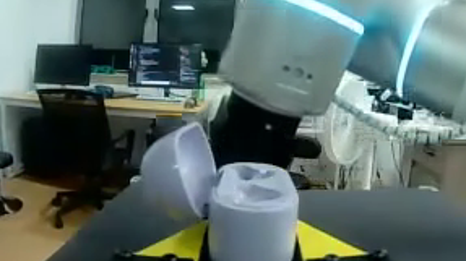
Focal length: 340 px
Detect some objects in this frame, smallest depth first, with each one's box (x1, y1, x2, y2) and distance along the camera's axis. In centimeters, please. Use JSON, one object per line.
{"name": "white fan", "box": [321, 75, 370, 167], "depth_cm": 126.1}
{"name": "black office chair", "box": [37, 88, 135, 229], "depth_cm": 178.6}
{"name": "computer monitor", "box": [128, 44, 201, 89], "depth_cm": 250.9}
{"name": "computer monitor", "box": [34, 44, 93, 86], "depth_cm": 254.4}

